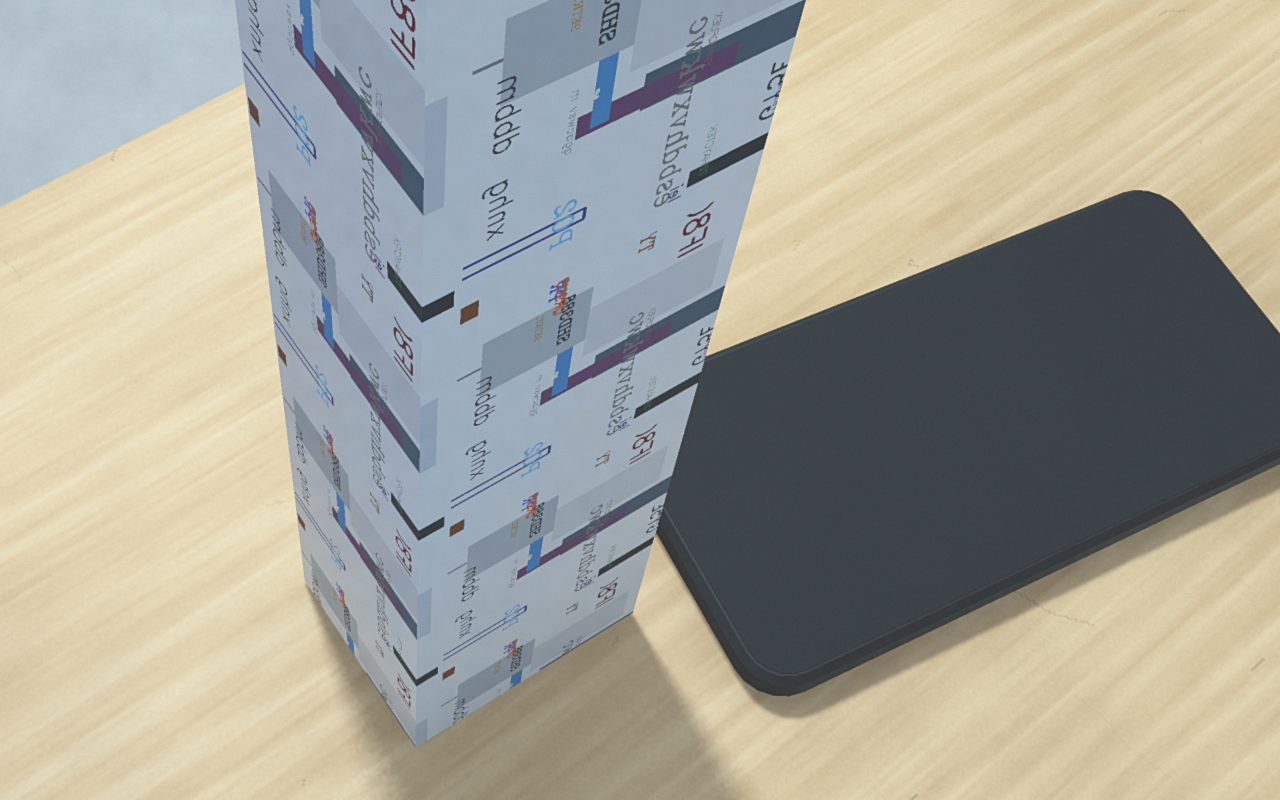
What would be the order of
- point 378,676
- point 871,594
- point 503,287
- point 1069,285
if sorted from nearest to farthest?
point 503,287, point 378,676, point 871,594, point 1069,285

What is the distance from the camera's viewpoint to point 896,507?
34.1cm

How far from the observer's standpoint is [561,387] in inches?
8.96

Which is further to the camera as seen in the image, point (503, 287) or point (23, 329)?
point (23, 329)

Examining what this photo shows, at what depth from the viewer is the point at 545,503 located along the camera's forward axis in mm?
257

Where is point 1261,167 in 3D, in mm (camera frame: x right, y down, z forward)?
(150, -56, 410)

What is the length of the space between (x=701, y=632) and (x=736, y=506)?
2.6 centimetres

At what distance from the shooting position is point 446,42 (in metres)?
0.15

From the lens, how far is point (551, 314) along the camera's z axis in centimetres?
20.9

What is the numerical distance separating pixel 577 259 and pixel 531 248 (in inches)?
0.40

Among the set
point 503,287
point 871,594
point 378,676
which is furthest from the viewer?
point 871,594

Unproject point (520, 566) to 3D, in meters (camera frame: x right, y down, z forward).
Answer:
(-0.019, 0.027, 0.271)

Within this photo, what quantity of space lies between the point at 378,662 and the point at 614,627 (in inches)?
1.94

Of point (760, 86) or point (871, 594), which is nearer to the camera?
point (760, 86)

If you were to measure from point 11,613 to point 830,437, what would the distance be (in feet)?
0.53

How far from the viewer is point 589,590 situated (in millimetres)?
303

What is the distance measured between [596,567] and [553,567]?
15mm

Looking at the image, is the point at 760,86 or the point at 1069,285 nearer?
the point at 760,86

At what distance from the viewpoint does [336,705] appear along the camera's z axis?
12.39 inches

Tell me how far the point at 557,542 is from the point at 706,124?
0.319 ft

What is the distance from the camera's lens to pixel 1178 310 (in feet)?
1.23

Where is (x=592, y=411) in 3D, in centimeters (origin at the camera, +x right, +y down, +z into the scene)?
(-0.7, 0.2, 24.1)

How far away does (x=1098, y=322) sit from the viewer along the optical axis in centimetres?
37.0
